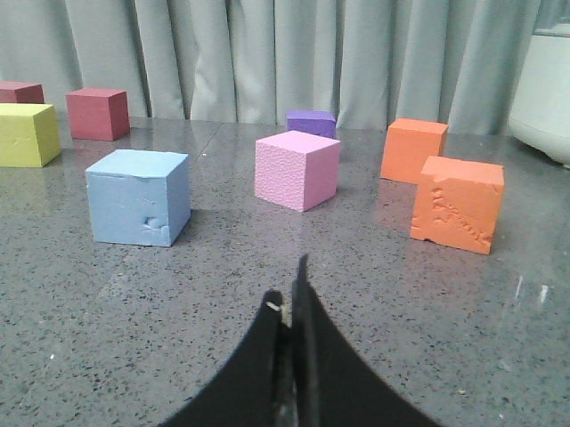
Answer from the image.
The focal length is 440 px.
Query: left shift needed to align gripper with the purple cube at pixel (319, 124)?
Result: No.
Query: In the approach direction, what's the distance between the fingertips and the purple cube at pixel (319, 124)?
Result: Close to 44.1 cm.
